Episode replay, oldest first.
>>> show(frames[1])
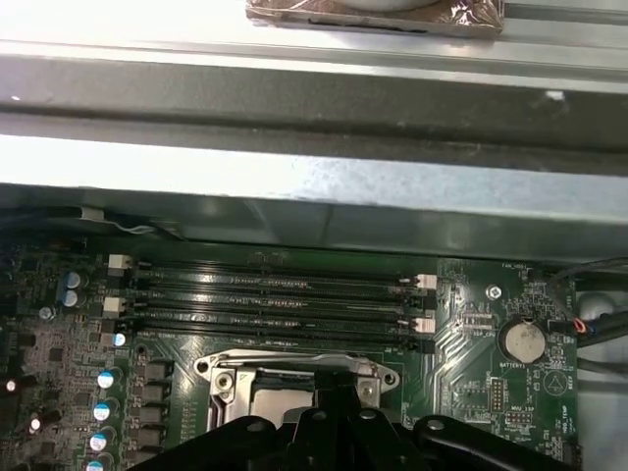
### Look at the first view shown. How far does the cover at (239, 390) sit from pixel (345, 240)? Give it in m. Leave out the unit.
0.088

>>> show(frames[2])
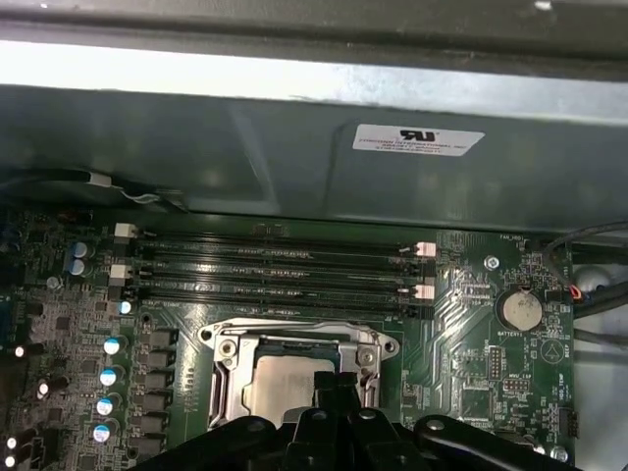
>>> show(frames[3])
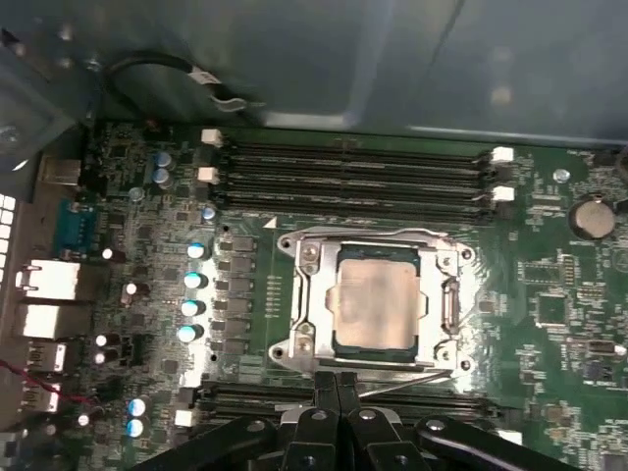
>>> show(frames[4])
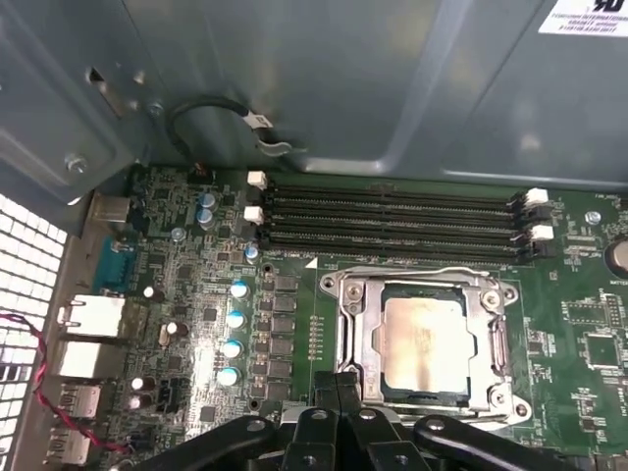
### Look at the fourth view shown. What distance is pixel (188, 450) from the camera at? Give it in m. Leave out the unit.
0.095

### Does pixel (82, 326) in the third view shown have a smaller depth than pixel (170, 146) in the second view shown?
No

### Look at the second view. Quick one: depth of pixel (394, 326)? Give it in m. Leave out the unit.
0.201

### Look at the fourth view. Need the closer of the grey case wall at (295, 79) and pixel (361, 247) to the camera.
grey case wall at (295, 79)

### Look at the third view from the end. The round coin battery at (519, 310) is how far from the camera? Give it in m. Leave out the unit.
0.196

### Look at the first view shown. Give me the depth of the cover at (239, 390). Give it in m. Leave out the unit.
0.187

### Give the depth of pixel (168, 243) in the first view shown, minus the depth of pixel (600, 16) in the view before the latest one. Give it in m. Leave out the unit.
0.079

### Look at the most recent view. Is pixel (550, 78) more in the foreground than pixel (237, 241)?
Yes

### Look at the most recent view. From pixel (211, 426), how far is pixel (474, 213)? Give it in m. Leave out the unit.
0.172

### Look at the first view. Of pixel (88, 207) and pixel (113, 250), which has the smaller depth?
pixel (88, 207)

